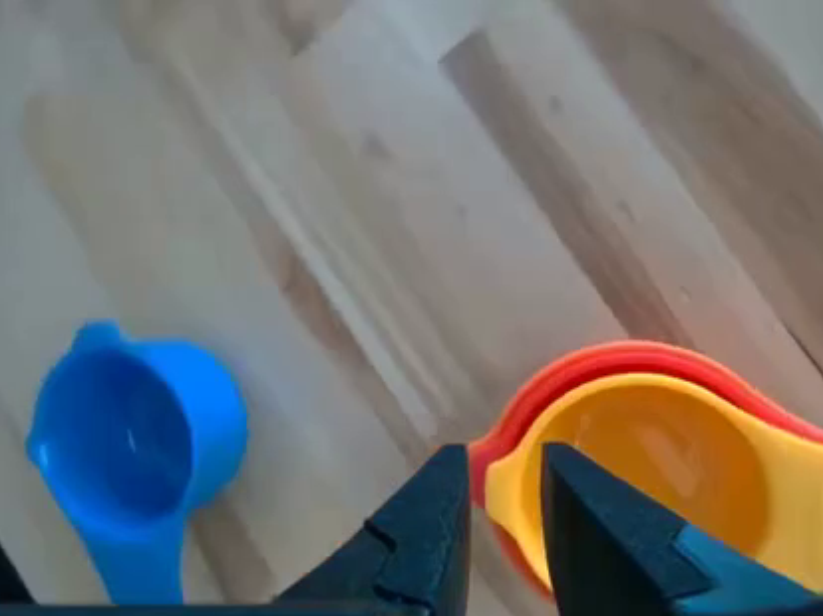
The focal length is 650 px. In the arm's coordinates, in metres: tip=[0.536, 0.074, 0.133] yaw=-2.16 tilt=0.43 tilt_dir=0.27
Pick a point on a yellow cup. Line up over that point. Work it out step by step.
Yellow cup: at (756, 477)
Going straight down, the gripper lands at: (578, 406)
Gap right in the image ~ 0.046 m
Gap up in the image ~ -0.017 m
Image right, in the arm's axes = (cos(yaw), sin(yaw)) = (cos(-2.16), sin(-2.16)) = (-0.556, -0.831)
Image up, in the arm's axes = (-sin(yaw), cos(yaw)) = (0.831, -0.556)
Move = gap right * image right + gap up * image up = 0.046 * (-0.556, -0.831) + (-0.017) * (0.831, -0.556) = (-0.040, -0.029) m
Target = tip + move = (0.536, 0.074) + (-0.040, -0.029) = (0.496, 0.045) m
Length of the move = sqrt((-0.040)**2 + (-0.029)**2) = 0.049 m
Lined up before moving (within 0.02 m)? 0.049 >= 0.02, so no
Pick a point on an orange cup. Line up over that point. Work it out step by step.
Orange cup: at (541, 406)
Going straight down, the gripper lands at: (578, 406)
Gap right in the image ~ -0.011 m
Gap up in the image ~ -0.001 m
Image right, in the arm's axes = (cos(yaw), sin(yaw)) = (cos(-2.16), sin(-2.16)) = (-0.556, -0.831)
Image up, in the arm's axes = (-sin(yaw), cos(yaw)) = (0.831, -0.556)
Move = gap right * image right + gap up * image up = -0.011 * (-0.556, -0.831) + (-0.001) * (0.831, -0.556) = (0.005, 0.010) m
Target = tip + move = (0.536, 0.074) + (0.005, 0.010) = (0.541, 0.084) m
Length of the move = sqrt(0.005**2 + 0.010**2) = 0.011 m
Lined up before moving (within 0.02 m)? 0.011 < 0.02, so yes
